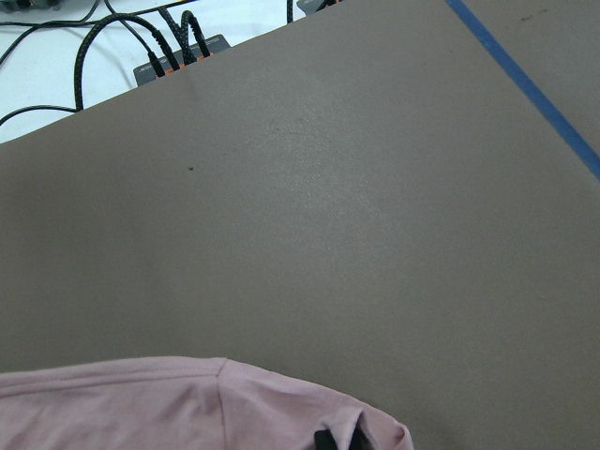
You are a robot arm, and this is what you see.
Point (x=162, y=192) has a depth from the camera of 26.5 cm.
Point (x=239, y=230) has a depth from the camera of 25.2 cm.
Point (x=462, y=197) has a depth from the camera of 25.2 cm.
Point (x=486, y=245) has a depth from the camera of 23.9 cm.
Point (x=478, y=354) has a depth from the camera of 21.7 cm.
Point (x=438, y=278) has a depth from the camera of 23.4 cm.
